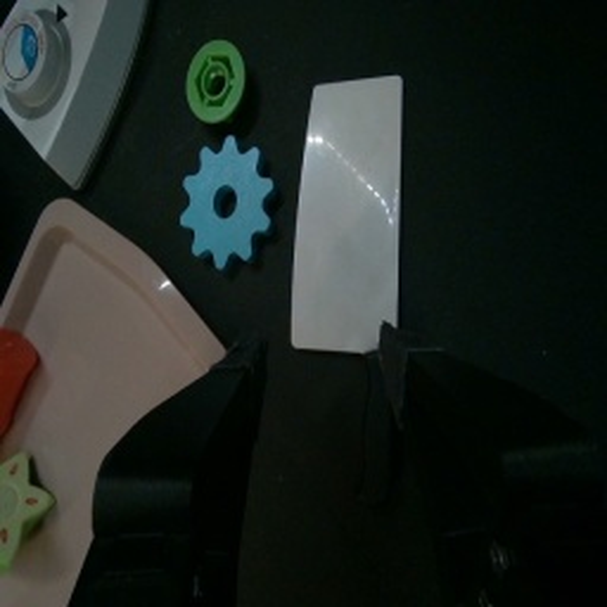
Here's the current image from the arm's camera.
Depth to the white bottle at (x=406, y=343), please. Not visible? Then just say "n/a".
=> n/a
